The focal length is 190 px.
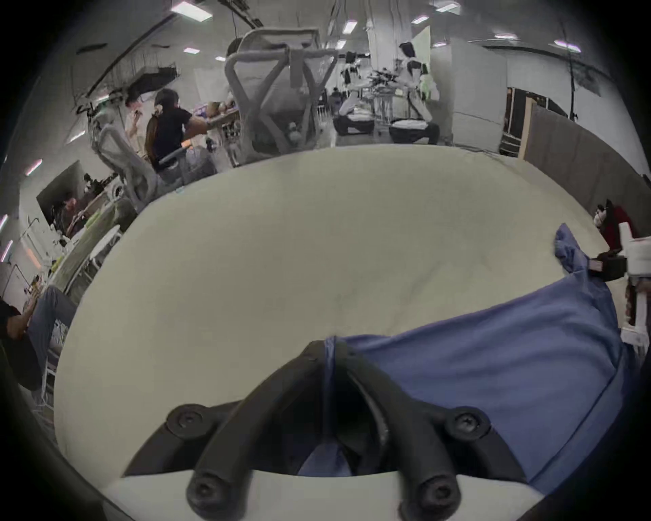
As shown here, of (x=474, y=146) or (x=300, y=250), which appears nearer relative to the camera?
(x=300, y=250)

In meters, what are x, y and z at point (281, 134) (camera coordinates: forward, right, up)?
(0.785, -0.214, 0.606)

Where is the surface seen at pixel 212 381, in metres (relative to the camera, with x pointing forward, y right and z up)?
(0.154, -0.119, -0.126)

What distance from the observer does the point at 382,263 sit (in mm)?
236

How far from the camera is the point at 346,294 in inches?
8.36

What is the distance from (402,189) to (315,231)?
8.46 inches

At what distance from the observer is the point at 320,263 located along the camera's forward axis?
250mm

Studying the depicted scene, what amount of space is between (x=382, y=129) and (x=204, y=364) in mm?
3735

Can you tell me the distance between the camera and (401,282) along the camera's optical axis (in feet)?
0.70

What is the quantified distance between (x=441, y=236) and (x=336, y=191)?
0.732 feet

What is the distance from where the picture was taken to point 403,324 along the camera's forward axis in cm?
17.8

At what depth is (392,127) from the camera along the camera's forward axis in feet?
7.01

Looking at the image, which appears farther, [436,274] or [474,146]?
[474,146]

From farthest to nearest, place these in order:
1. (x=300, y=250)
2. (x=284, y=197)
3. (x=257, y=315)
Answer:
(x=284, y=197) > (x=300, y=250) > (x=257, y=315)

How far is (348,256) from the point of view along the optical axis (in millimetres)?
251

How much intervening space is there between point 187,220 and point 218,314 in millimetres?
354

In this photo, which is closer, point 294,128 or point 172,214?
point 172,214

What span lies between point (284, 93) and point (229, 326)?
2.999 feet

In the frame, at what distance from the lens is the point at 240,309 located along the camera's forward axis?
0.21 m

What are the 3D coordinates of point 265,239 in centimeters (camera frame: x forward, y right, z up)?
(30.0, -9.7, 3.4)

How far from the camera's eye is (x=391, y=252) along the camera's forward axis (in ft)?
0.81

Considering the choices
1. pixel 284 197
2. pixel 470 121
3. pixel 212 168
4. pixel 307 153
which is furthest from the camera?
pixel 470 121

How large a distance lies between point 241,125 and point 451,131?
2869mm
